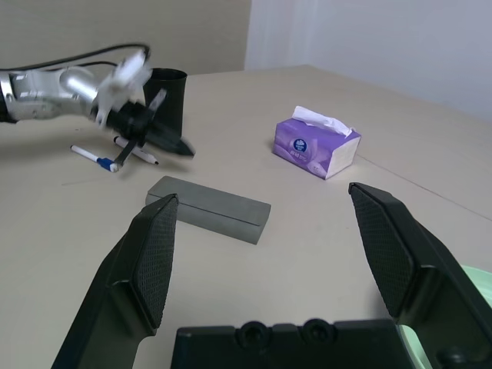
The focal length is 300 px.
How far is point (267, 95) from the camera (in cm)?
86.5
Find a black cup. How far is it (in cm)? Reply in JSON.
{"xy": [171, 80], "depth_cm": 50.4}
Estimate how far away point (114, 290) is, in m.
0.078
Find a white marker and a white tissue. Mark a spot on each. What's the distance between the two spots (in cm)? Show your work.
White marker: at (106, 163), depth: about 47.1 cm
White tissue: at (303, 114), depth: about 53.7 cm
Gap across the image: about 33.4 cm
Depth gap = 53.7 - 47.1 = 6.6 cm
Straight-line distance = sqrt(gap across the image^2 + depth gap^2) = sqrt(33.4^2 + 6.6^2) = 34.0 cm
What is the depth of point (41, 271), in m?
0.308
